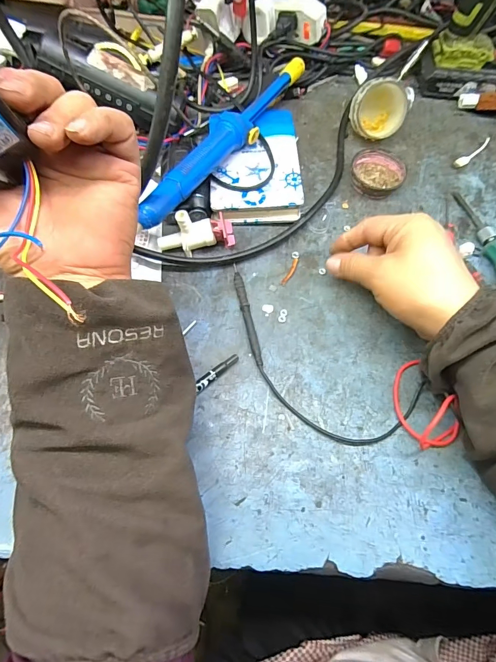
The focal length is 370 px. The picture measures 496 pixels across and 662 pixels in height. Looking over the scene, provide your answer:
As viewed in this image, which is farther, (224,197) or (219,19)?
(219,19)

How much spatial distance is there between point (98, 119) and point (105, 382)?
149 mm

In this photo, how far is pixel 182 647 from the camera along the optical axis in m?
0.221

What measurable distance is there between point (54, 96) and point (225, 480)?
284 millimetres

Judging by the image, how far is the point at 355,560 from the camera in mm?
279

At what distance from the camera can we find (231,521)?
0.290m

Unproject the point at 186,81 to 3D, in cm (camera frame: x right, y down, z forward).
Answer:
(-7.7, -31.3, 47.0)

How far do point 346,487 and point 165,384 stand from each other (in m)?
0.171

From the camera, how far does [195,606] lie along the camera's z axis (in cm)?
23.3

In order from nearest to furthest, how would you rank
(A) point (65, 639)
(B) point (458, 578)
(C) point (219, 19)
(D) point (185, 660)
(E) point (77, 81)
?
(A) point (65, 639) → (D) point (185, 660) → (B) point (458, 578) → (E) point (77, 81) → (C) point (219, 19)

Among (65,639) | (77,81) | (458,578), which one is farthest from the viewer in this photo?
(77,81)

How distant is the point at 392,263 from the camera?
11.95 inches

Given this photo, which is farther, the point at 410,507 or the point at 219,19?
the point at 219,19

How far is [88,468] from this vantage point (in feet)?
0.709

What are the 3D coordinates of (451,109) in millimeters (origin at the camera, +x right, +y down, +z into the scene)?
(272, -296, 501)

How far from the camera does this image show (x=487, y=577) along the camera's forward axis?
0.274 metres

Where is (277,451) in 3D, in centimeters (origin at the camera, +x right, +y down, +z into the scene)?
(2.5, 10.0, 31.2)

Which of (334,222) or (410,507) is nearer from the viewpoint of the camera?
(410,507)

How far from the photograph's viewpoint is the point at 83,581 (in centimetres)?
19.9

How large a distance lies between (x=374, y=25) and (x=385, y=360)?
1.604 ft

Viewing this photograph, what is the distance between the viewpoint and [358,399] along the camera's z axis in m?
0.332

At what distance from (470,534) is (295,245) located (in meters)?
0.298

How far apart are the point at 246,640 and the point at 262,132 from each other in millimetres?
604
